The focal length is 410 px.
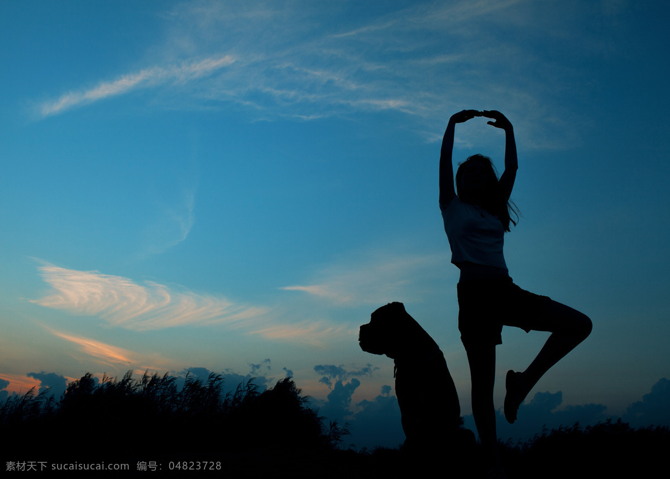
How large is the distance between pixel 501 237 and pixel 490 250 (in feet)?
0.86

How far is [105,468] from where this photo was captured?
21.6ft

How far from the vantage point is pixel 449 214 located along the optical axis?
141 inches

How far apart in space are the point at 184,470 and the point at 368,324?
3677 millimetres

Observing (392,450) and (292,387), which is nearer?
(392,450)

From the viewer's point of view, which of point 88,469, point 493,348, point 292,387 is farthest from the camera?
point 292,387

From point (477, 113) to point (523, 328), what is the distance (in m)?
1.96

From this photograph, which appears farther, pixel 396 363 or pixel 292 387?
pixel 292 387

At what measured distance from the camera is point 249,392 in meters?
12.2

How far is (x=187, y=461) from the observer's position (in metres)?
5.73

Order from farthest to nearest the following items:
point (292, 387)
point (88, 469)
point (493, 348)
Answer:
point (292, 387) > point (88, 469) > point (493, 348)

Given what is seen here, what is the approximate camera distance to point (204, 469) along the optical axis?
5316 millimetres

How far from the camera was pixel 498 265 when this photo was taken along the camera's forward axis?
3.35 metres

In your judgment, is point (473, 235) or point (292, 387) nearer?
point (473, 235)

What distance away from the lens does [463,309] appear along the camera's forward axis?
11.1 ft

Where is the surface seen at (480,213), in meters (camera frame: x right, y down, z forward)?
(1.25, -0.22, 3.58)

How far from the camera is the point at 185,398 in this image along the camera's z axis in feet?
40.0

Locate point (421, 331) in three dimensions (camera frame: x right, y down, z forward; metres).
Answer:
(0.71, 0.75, 3.37)

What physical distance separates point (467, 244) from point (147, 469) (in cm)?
541

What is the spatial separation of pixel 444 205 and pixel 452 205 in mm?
81

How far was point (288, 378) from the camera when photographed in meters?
12.2

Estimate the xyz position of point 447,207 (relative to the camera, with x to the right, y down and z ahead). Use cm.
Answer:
(98, -28, 361)

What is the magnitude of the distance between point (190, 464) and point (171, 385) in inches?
307
